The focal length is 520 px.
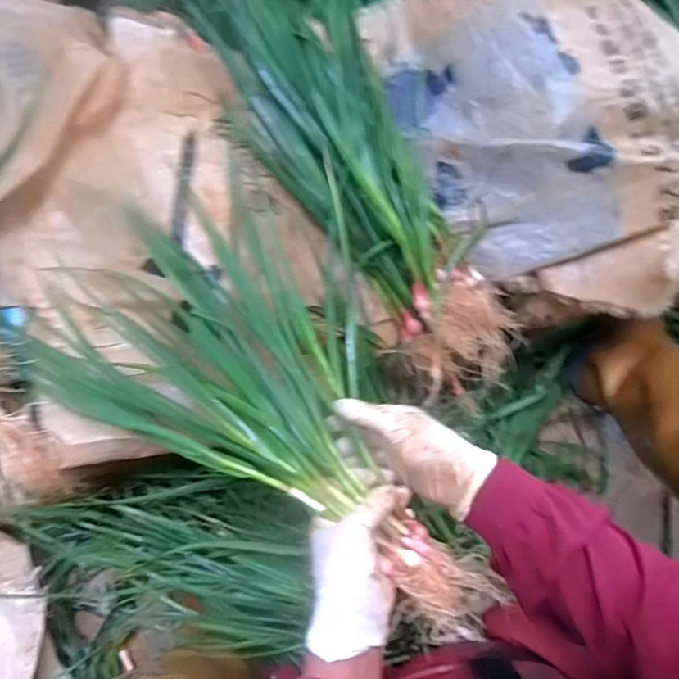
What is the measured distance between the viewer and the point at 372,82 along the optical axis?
2.117ft

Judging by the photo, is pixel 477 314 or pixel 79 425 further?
pixel 477 314

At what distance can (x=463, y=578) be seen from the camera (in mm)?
416

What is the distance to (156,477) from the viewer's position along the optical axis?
655 millimetres

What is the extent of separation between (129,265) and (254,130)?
214 mm

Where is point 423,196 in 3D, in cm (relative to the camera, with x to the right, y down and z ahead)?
(9.7, -16.8, 63.4)

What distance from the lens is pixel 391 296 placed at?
25.57 inches

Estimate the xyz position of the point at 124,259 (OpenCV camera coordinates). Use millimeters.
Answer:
(-243, -90, 579)

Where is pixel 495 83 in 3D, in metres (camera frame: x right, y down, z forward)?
(0.173, -0.286, 0.614)

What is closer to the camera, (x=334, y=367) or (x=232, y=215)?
(x=334, y=367)

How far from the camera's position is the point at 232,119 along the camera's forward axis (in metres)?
0.61

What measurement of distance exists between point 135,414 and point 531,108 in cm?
54.0

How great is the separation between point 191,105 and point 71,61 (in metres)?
0.14

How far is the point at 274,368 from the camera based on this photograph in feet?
1.62

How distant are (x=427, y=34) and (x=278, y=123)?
20.6 cm

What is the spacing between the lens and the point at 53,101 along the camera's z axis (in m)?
0.60

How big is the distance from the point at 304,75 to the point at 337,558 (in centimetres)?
54.0

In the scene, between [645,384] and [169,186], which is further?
[645,384]

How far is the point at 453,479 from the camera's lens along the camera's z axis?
1.365 feet

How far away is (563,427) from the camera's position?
814mm

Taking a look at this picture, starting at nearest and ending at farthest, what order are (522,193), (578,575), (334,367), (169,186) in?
(578,575)
(334,367)
(169,186)
(522,193)

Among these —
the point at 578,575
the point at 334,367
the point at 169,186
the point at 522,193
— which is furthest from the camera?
the point at 522,193

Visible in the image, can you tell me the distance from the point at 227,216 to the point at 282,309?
138 millimetres
